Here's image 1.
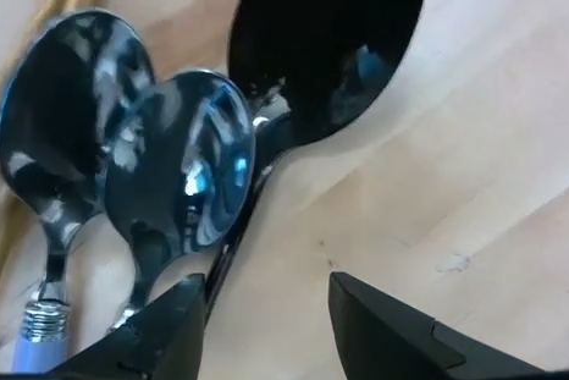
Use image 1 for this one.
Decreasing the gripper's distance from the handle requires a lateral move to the left.
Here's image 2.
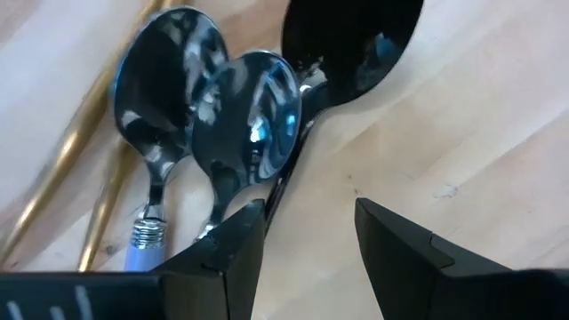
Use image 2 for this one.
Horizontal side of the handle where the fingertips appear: right
